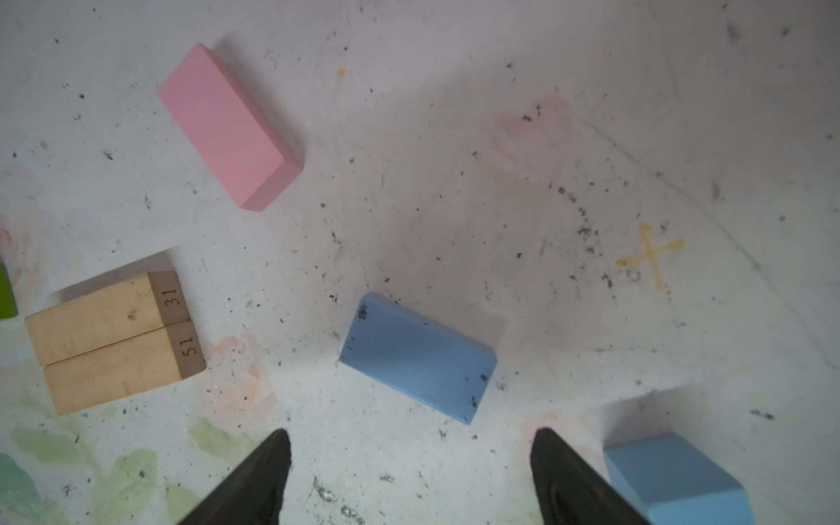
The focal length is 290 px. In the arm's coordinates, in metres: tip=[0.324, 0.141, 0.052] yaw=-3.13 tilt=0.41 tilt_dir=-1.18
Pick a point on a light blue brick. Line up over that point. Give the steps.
Light blue brick: pixel (418, 356)
Where the gripper would land: (419, 402)
Offset right in the picture ≈ 0.000 m
Offset up in the picture ≈ 0.018 m
Picture right, in the arm's axes = (cos(yaw), sin(yaw)) = (cos(-3.13), sin(-3.13)) = (-1.000, -0.012)
Picture up, in the arm's axes = (-sin(yaw), cos(yaw)) = (0.012, -1.000)
Move = offset right × picture right + offset up × picture up = 0.000 × (-1.000, -0.012) + 0.018 × (0.012, -1.000) = (0.000, -0.018) m
Target = tip + move = (0.324, 0.141) + (0.000, -0.018) = (0.324, 0.123) m
Distance to move = √(0.000² + (-0.018)²) = 0.018 m
Lined up before the move (within 0.02 m)? 0.018 < 0.02, so yes
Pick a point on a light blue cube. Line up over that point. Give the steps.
Light blue cube: pixel (677, 481)
Where the gripper would land: (419, 402)
Offset right in the picture ≈ 0.093 m
Offset up in the picture ≈ -0.018 m
Picture right, in the arm's axes = (cos(yaw), sin(yaw)) = (cos(-3.13), sin(-3.13)) = (-1.000, -0.012)
Picture up, in the arm's axes = (-sin(yaw), cos(yaw)) = (0.012, -1.000)
Move = offset right × picture right + offset up × picture up = 0.093 × (-1.000, -0.012) + (-0.018) × (0.012, -1.000) = (-0.093, 0.017) m
Target = tip + move = (0.324, 0.141) + (-0.093, 0.017) = (0.231, 0.158) m
Distance to move = √((-0.093)² + 0.017²) = 0.095 m
Lined up before the move (within 0.02 m)? 0.095 ≥ 0.02, so no
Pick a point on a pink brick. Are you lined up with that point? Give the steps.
Pink brick: pixel (228, 124)
Where the gripper would land: (419, 402)
Offset right in the picture ≈ -0.080 m
Offset up in the picture ≈ 0.108 m
Picture right, in the arm's axes = (cos(yaw), sin(yaw)) = (cos(-3.13), sin(-3.13)) = (-1.000, -0.012)
Picture up, in the arm's axes = (-sin(yaw), cos(yaw)) = (0.012, -1.000)
Move = offset right × picture right + offset up × picture up = -0.080 × (-1.000, -0.012) + 0.108 × (0.012, -1.000) = (0.081, -0.107) m
Target = tip + move = (0.324, 0.141) + (0.081, -0.107) = (0.405, 0.034) m
Distance to move = √(0.081² + (-0.107)²) = 0.134 m
Lined up (within 0.02 m)? 0.134 ≥ 0.02, so no
